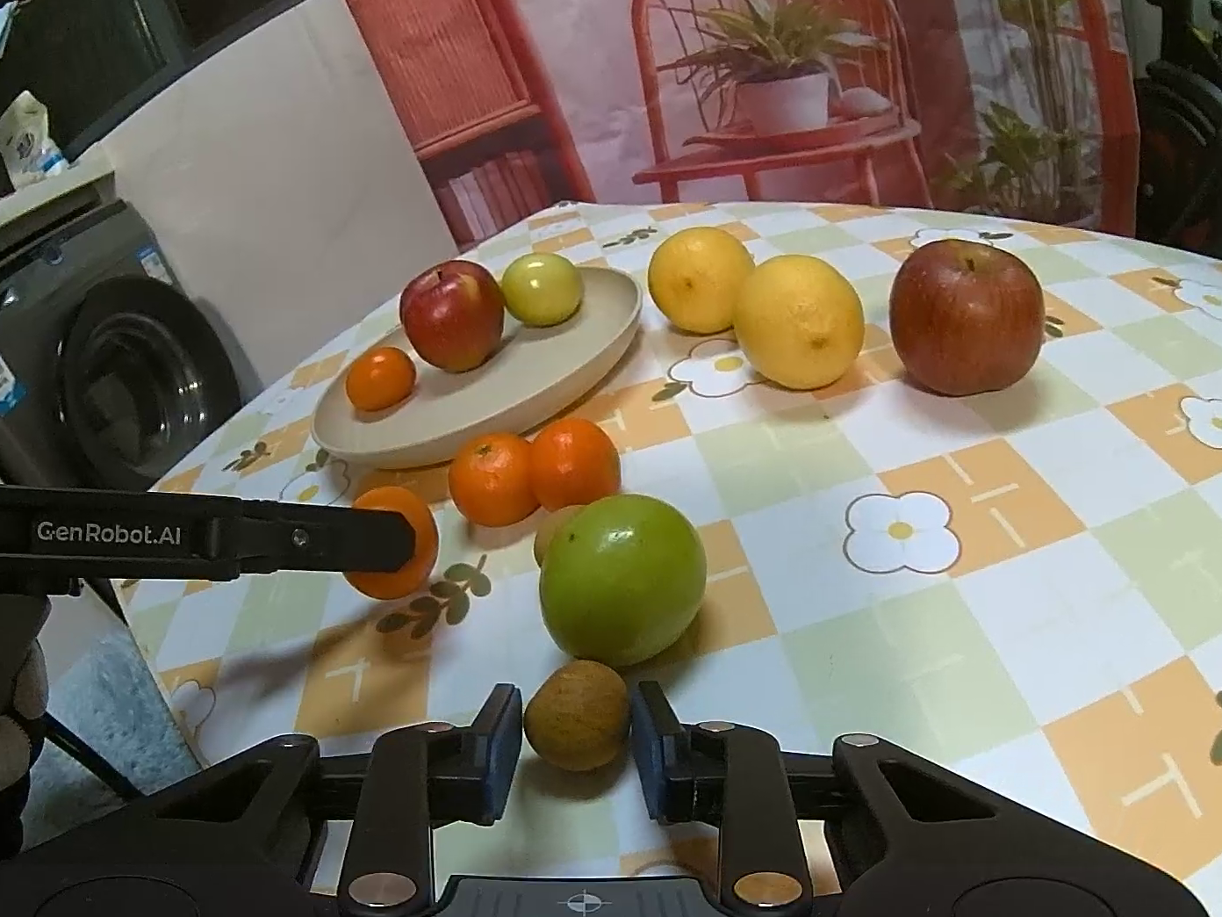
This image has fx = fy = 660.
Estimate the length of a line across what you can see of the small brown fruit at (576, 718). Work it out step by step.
Physical size: about 2.5 cm
Edges: (573, 772), (580, 660)
Apparent size = sqrt((580 - 573)^2 + (772 - 660)^2) = 112 px
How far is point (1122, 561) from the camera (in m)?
0.150
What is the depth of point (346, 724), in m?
0.210
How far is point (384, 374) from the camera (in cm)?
36.0
